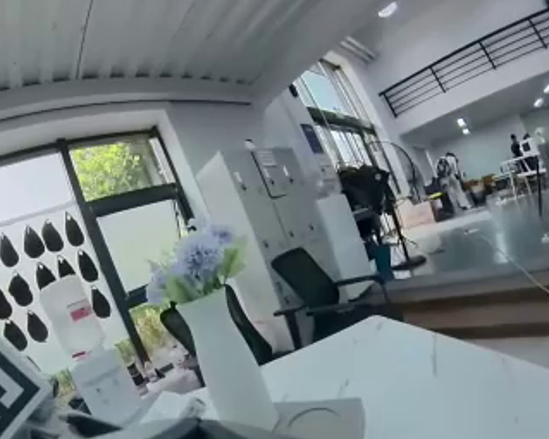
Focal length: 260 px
the point at (188, 329) camera range - 133 cm
the point at (307, 383) depth (from camera) - 51 cm
sensor-to-point at (172, 157) distance - 243 cm
